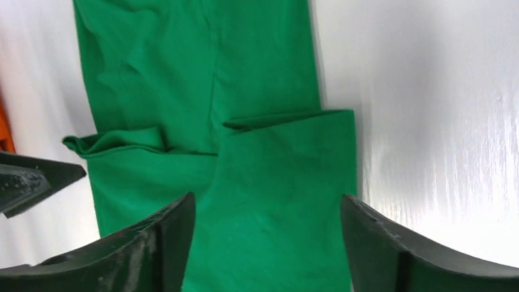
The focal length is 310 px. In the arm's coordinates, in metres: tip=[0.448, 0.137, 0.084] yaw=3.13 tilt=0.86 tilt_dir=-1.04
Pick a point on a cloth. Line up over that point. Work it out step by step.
Cloth: pixel (266, 199)
Going straight down, the gripper lands at: (311, 179)
Gap right in the picture ~ -0.031 m
Gap up in the picture ~ -0.016 m
Picture right, in the arm's axes = (cos(yaw), sin(yaw)) = (cos(3.13), sin(3.13)) = (-1.000, 0.012)
Picture up, in the arm's axes = (-sin(yaw), cos(yaw)) = (-0.012, -1.000)
Move = gap right * picture right + gap up * picture up = -0.031 * (-1.000, 0.012) + (-0.016) * (-0.012, -1.000) = (0.031, 0.016) m
Goal = tip + move = (0.448, 0.137) + (0.031, 0.016) = (0.479, 0.153) m
Distance to move = sqrt(0.031**2 + 0.016**2) = 0.035 m
Already lined up (within 0.02 m)? 0.035 >= 0.02, so no
